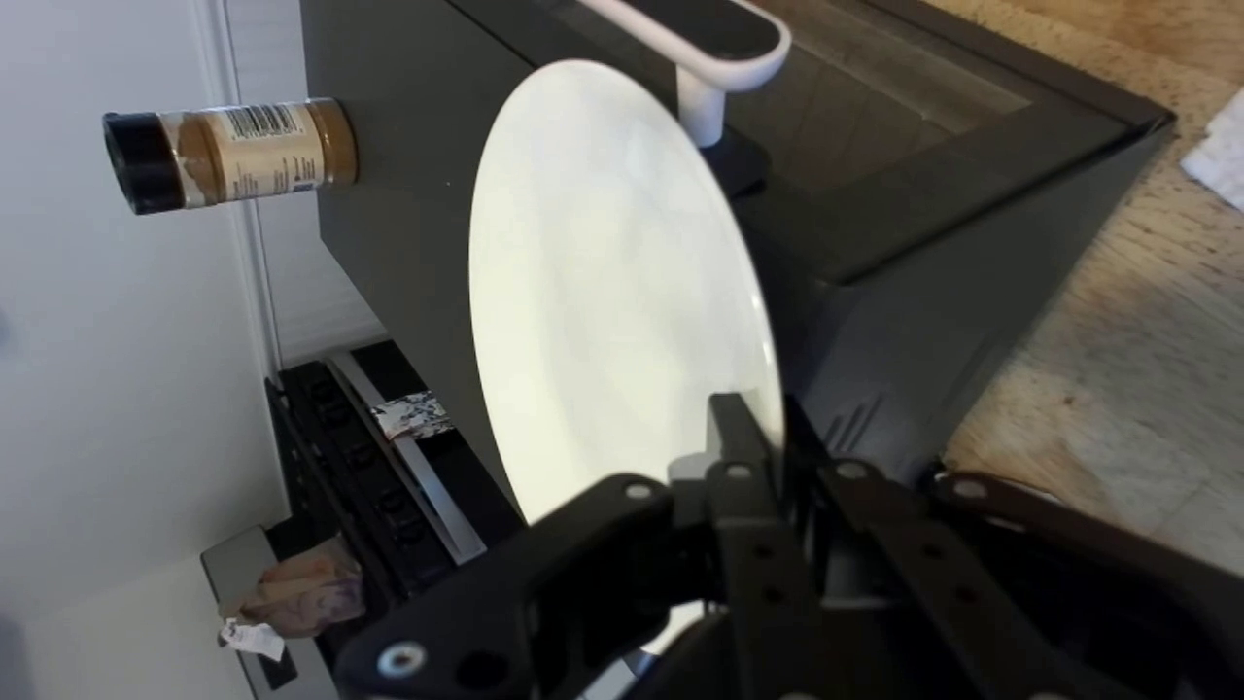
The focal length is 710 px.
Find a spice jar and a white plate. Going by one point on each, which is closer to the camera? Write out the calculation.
Spice jar: pixel (232, 155), depth: about 32.6 cm
White plate: pixel (602, 263), depth: about 20.2 cm
Compare the depths: 20.2 < 32.6
Closer to the camera: white plate
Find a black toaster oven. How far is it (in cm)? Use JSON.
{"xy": [409, 164], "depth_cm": 31.3}
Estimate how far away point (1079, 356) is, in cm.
31.1
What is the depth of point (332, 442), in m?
1.615
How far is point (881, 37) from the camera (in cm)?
27.6
